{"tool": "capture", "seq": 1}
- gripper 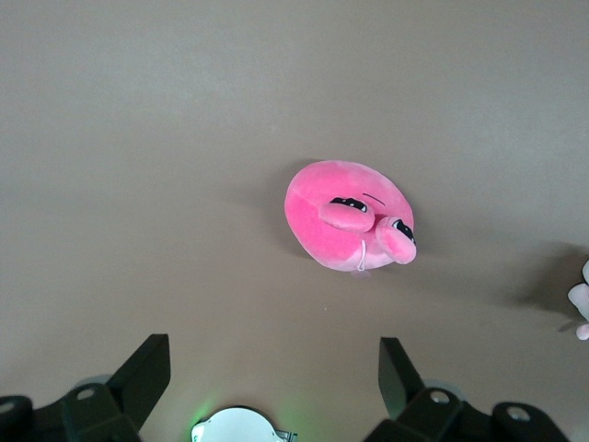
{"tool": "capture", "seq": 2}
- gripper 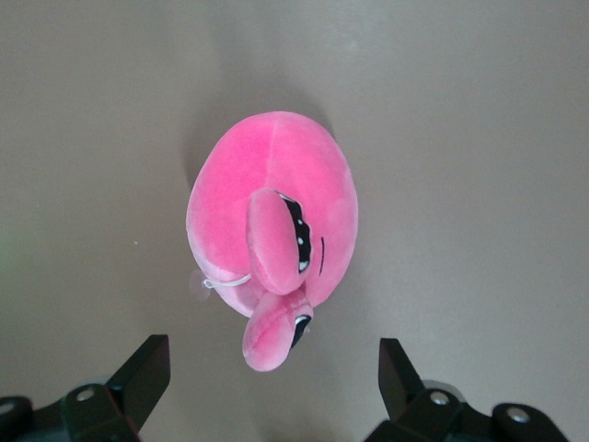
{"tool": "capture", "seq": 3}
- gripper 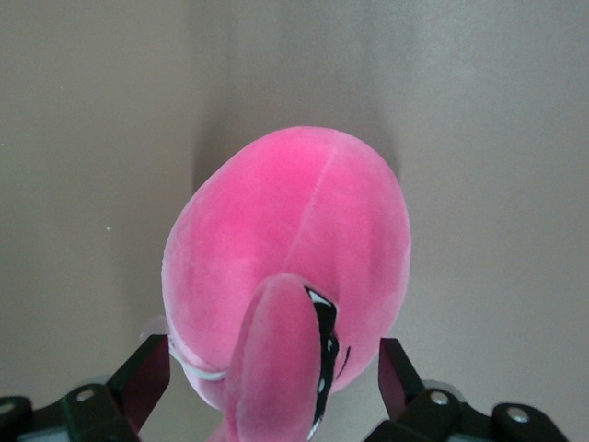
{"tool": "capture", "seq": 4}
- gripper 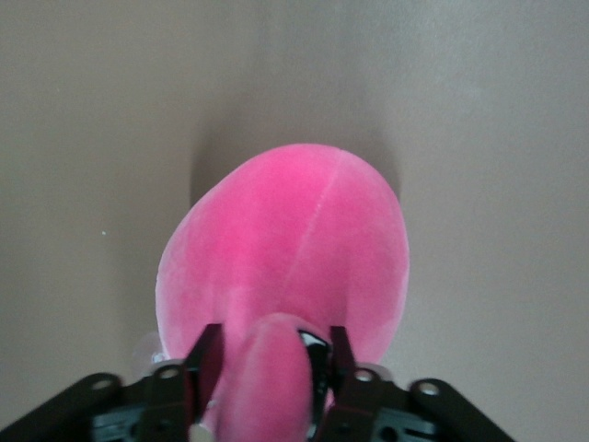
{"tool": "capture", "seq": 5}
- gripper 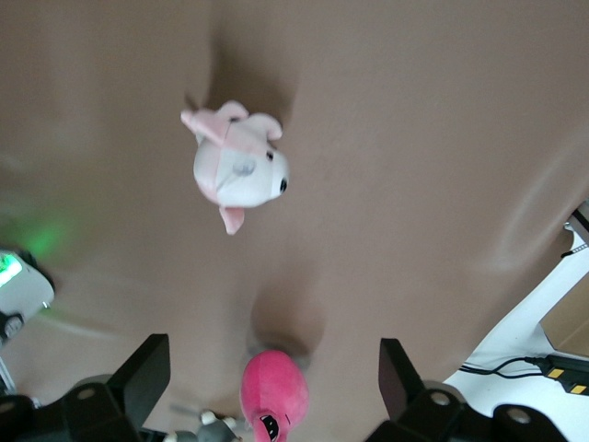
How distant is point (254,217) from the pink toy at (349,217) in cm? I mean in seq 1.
24.2
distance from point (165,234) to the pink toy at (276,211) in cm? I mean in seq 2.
24.8
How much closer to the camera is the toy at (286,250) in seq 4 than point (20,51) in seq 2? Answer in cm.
20.0
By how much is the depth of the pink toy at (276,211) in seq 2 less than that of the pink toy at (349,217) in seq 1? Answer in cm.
19.1
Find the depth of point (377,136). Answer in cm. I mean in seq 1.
56.5
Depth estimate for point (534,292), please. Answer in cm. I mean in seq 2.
40.1
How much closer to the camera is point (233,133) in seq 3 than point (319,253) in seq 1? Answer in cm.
21.1
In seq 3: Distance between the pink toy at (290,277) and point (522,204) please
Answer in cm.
21.4
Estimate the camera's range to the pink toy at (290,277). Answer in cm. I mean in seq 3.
12.9
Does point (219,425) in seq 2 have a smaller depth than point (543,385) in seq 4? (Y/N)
N.
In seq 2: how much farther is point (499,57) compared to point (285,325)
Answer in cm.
10.3
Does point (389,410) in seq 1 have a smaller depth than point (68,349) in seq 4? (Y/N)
Y.
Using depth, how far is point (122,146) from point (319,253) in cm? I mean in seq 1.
37.7
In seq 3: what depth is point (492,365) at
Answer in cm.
29.8
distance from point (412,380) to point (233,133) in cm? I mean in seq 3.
22.5
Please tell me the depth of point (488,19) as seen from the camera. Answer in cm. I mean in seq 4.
22.2
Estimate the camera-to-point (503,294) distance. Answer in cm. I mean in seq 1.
61.0
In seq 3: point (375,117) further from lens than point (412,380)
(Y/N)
Y.
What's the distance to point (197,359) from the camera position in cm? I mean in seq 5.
89.5
